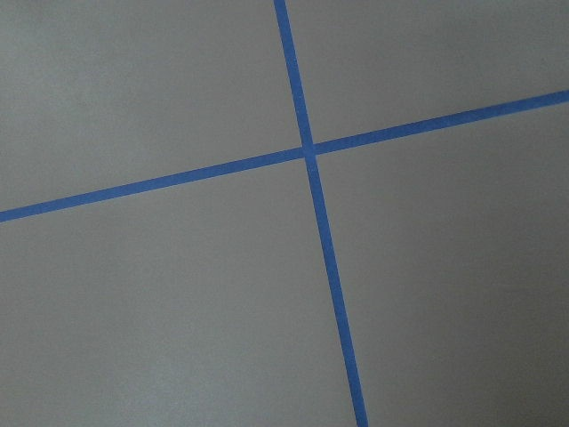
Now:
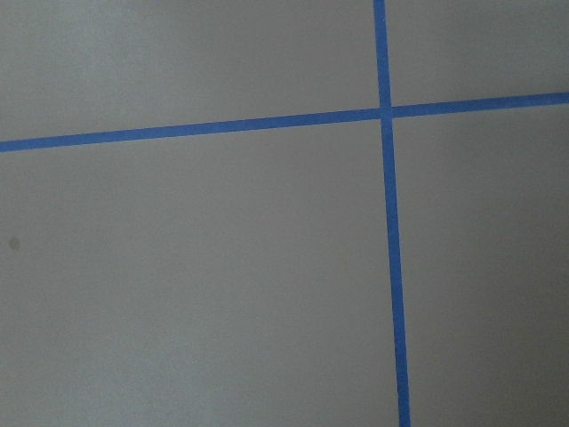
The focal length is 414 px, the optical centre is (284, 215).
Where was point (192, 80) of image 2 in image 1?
[119, 142]
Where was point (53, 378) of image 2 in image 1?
out of view
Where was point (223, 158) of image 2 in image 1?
[159, 214]
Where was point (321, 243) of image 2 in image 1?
[263, 285]
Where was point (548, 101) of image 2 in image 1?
[466, 119]
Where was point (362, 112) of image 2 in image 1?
[285, 153]
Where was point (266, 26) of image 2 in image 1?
[182, 80]
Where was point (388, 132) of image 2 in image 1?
[314, 169]
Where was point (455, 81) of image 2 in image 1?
[372, 111]
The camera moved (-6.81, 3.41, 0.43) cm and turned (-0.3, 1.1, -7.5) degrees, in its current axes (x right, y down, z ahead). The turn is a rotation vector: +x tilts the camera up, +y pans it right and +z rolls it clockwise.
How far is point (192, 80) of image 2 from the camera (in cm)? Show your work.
Match in image 1: (119, 142)
Lens distortion: small
Corrected for the turn = (119, 142) rotated by (0.3, -1.1, 7.5) degrees = (121, 118)
Shift in x = 121 − 192 = -71 px
Pixels from centre = 121 − 284 = -163 px
Depth = (focal length × move right − pixels from centre × move ahead) ÷ shift = (414 × (-6.81) − (-163) × 0.43) ÷ (-71) = (-2819.34 − (-70.09)) ÷ (-71) = -2749.25 ÷ (-71) = 38.7 cm
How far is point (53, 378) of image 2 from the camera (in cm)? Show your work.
Match in image 1: out of view, so can't triangulate
Depth by eye ≈ 40.3 cm
